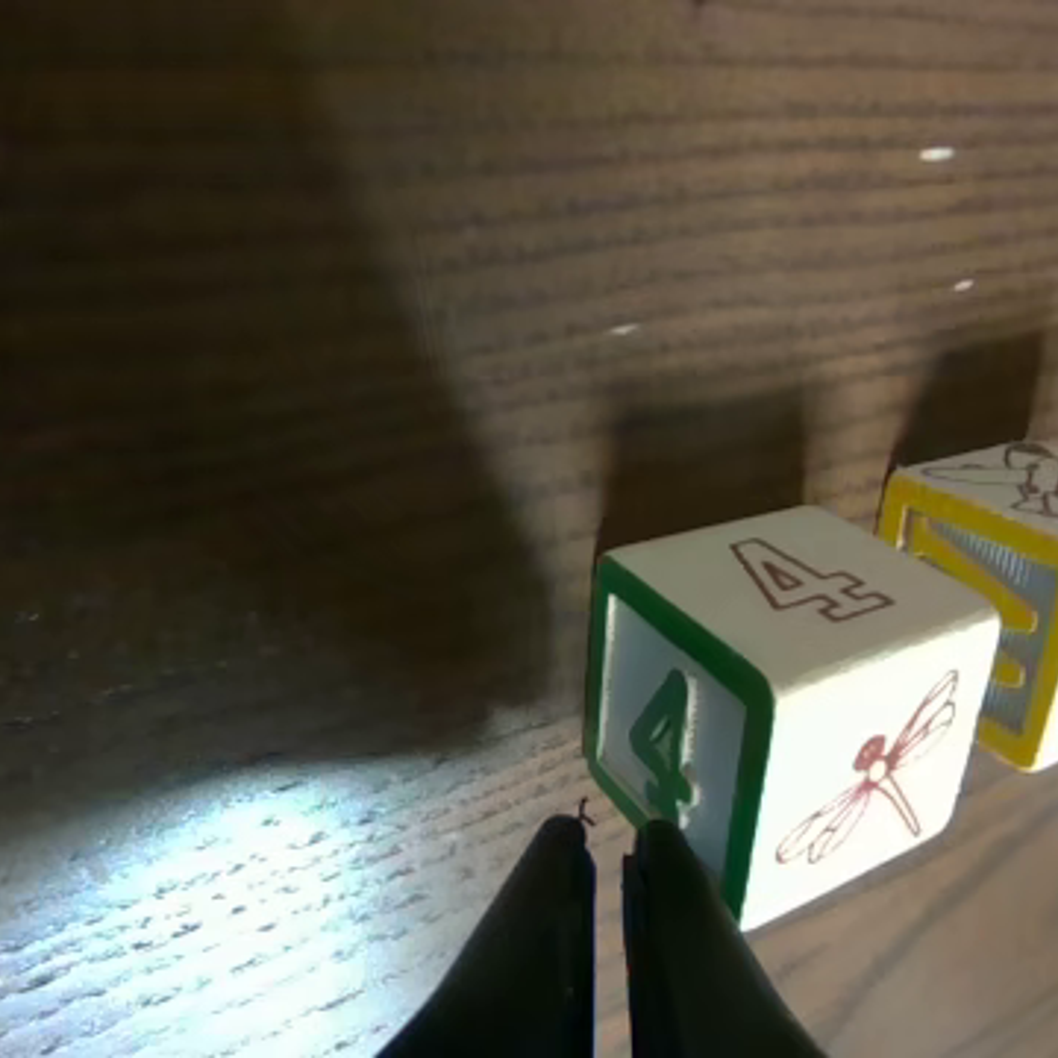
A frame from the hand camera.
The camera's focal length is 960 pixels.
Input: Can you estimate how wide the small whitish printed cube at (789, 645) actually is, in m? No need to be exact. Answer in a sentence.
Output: From the image, the width of the small whitish printed cube at (789, 645) is estimated at 0.04 meters.
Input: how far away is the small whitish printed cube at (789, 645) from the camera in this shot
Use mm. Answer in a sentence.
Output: Seen from the camera, the small whitish printed cube at (789, 645) lies at a depth of 86 millimeters.
